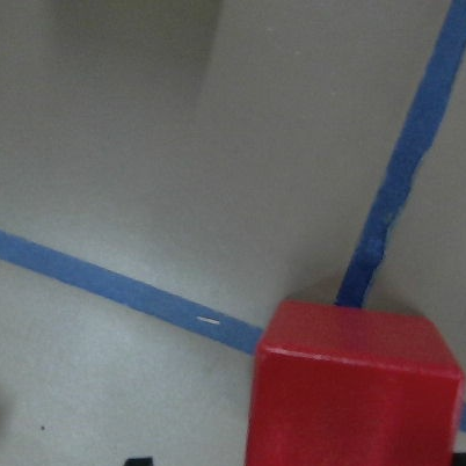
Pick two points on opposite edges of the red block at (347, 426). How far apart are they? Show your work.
True span ≈ 4.7 cm
Opposite edges: (251, 415), (453, 440)
Span in pixels = √((453 - 251)² + (440 - 415)²) = 204 px
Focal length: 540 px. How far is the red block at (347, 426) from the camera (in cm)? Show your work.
Distance = focal length × true span / span in pixels = 540 × 4.7 / 204 = 12.4 cm
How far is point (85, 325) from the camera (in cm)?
18.8
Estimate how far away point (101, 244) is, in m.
0.182
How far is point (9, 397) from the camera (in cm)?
19.8
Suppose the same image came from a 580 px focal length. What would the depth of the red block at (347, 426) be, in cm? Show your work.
Distance = focal length × true span / span in pixels = 580 × 4.7 / 204 = 13.4 cm
